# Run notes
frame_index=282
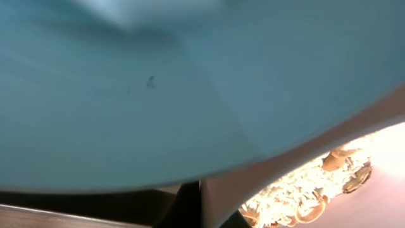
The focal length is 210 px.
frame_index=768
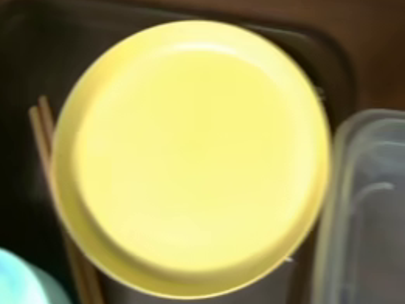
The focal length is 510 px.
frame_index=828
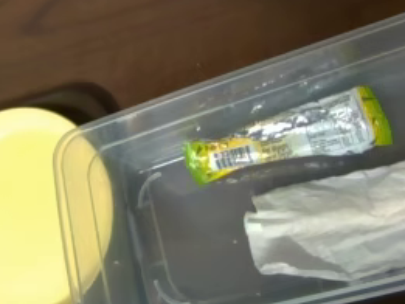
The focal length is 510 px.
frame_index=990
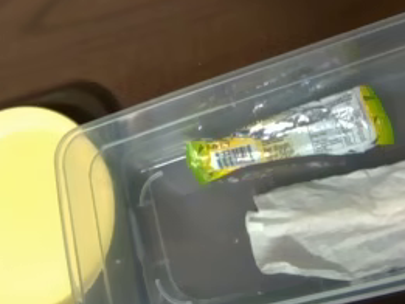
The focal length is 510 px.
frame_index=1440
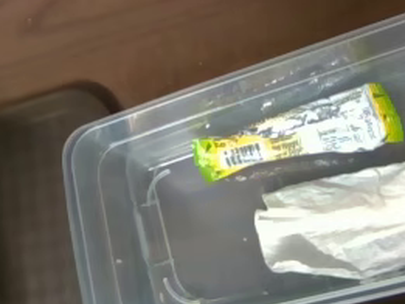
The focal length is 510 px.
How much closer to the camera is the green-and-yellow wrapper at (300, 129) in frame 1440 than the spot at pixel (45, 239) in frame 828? 2.8 inches
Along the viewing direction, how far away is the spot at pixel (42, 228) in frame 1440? 16.4 inches
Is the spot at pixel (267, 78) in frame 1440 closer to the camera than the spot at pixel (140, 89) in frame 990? Yes
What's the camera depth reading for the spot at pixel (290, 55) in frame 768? 14.0 inches
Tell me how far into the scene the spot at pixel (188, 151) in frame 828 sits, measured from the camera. 14.1 inches
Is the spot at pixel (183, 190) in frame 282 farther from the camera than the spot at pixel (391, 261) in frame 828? No
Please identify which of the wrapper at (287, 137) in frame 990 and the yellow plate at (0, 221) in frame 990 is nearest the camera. The wrapper
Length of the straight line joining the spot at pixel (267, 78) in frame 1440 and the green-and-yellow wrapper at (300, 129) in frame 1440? 1.8 inches
